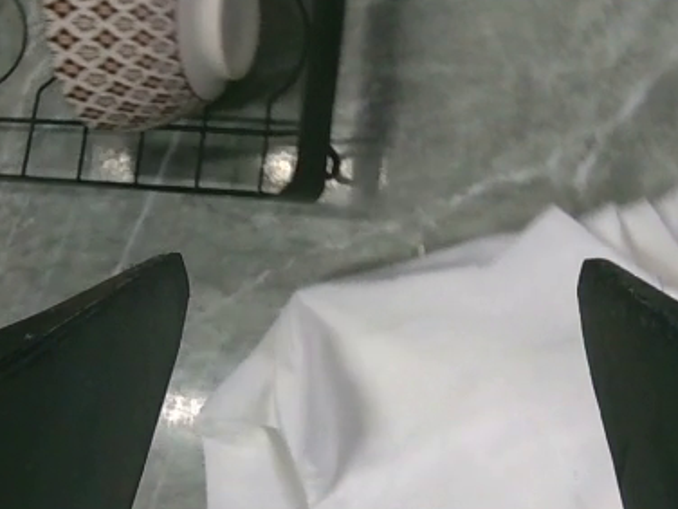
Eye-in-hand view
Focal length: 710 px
- From where this photo was taken, how far away is the surface at 166,65 (metres)? Reply in plain English.
- The distance from the camera to the surface at 166,65 is 0.304 m.
- Depth estimate for the surface at 172,289, please. Report lengths in metres. Reply in plain English.
- From where the picture was taken, the surface at 172,289 is about 0.147 m away.
- What is the depth value of the surface at 363,83 (metres)? Reply in plain English.
- The distance between the lens and the surface at 363,83 is 0.372 m.
